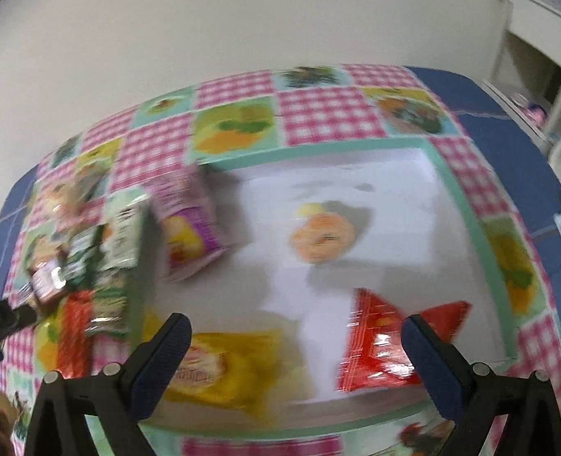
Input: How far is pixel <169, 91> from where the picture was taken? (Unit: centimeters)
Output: 37.9cm
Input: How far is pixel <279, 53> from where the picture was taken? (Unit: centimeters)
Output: 35.7cm
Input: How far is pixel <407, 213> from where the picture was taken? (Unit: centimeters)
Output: 21.3cm
